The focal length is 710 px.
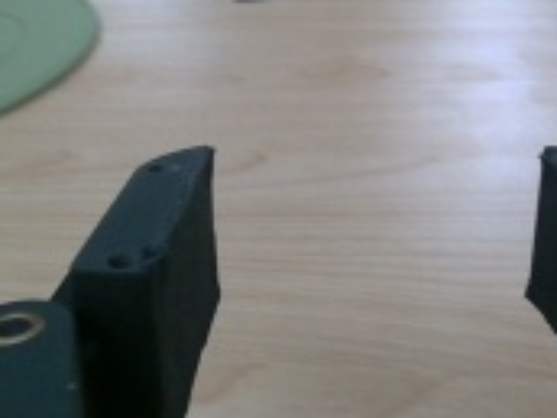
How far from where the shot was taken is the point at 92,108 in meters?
0.32

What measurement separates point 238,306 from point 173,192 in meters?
0.14

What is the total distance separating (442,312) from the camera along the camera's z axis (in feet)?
0.69

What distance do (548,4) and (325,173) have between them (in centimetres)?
16.6

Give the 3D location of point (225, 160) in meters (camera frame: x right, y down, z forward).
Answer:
(-0.021, -0.020, 0.279)

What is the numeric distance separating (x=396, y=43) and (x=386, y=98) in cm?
4.8

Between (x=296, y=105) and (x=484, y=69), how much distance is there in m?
0.09

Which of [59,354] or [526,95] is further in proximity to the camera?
[526,95]

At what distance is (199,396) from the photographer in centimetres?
20.2

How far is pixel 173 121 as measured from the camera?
30.3 cm

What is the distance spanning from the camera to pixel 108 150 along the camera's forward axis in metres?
0.29

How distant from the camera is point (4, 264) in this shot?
0.826 ft

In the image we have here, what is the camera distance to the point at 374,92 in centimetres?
30.1

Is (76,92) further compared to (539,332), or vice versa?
(76,92)

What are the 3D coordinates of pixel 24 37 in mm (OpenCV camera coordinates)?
(-133, -91, 372)

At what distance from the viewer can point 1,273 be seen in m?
0.25

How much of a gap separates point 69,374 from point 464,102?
0.822 ft

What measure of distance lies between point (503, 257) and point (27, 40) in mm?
269

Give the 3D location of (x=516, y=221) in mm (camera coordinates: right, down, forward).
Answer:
(81, 4, 235)

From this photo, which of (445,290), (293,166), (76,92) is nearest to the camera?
(445,290)

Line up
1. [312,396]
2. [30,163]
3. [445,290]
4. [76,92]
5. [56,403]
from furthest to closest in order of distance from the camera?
[76,92], [30,163], [445,290], [312,396], [56,403]

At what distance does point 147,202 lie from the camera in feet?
0.29

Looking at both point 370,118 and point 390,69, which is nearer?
point 370,118
